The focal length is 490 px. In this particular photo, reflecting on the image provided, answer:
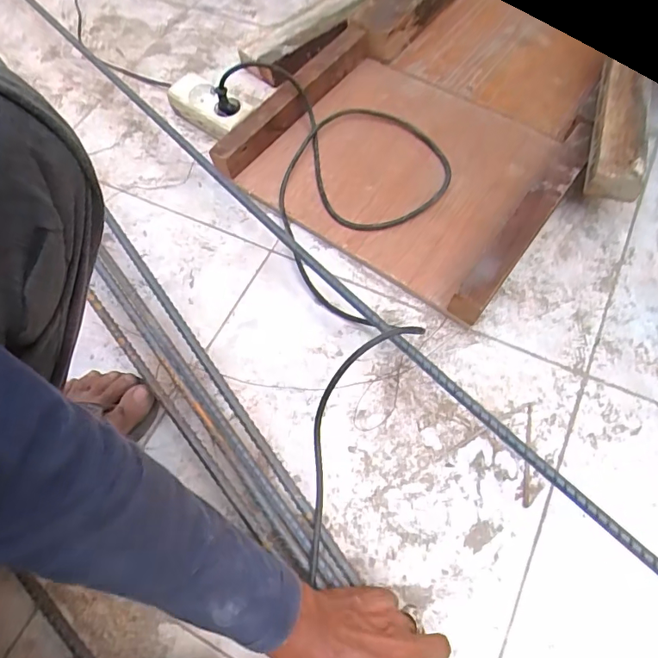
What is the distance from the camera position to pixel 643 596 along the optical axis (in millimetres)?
440

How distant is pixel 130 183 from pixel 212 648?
0.604 meters

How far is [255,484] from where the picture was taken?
1.519 feet

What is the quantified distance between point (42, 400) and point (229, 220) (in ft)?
1.509

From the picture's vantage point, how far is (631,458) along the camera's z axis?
0.497 metres

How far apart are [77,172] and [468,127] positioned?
0.588 metres

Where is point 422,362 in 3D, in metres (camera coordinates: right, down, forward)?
(0.090, 0.032, 0.474)

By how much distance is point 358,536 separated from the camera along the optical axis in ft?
1.575

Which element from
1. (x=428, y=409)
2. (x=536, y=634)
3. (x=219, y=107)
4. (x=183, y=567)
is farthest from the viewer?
(x=219, y=107)

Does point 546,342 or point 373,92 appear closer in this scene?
point 546,342

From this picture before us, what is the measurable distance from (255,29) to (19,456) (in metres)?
0.886

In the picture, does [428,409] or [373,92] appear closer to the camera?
[428,409]

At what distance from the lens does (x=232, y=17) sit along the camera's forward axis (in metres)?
0.923

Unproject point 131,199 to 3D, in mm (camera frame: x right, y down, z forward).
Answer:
(-283, -186, 703)

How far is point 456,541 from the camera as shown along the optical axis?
18.54 inches

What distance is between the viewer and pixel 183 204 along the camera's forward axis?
69.1cm

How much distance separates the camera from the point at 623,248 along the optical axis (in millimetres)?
600

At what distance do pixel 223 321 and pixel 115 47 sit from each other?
24.95 inches

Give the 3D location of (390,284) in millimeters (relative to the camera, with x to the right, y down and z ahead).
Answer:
(75, -54, 600)

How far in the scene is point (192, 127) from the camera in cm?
76.3

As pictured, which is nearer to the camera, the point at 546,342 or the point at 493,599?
the point at 493,599

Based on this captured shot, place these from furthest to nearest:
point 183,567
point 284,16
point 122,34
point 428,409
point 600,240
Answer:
point 122,34 > point 284,16 > point 600,240 > point 428,409 > point 183,567

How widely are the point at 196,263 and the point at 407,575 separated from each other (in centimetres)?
44.0
